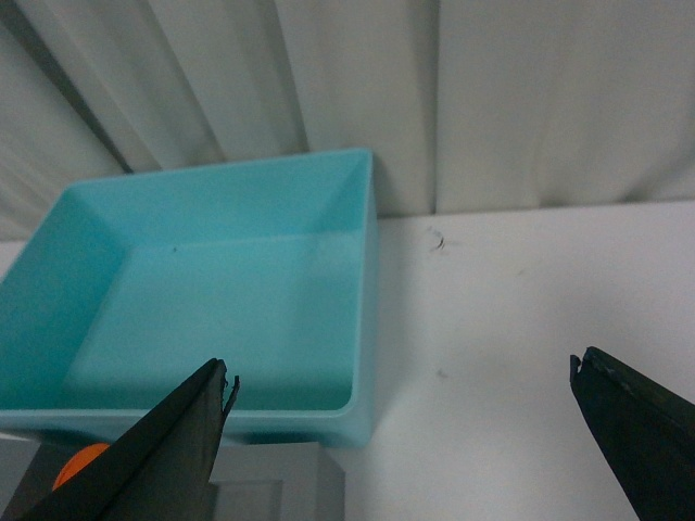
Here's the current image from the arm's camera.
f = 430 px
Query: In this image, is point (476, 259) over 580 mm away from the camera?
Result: no
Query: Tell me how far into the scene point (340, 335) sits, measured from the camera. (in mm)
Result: around 399 mm
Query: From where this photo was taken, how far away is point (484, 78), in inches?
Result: around 12.6 in
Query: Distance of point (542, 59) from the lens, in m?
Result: around 0.305 m
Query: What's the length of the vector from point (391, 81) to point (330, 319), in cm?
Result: around 21.5 cm
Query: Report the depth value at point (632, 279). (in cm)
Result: around 38.6 cm
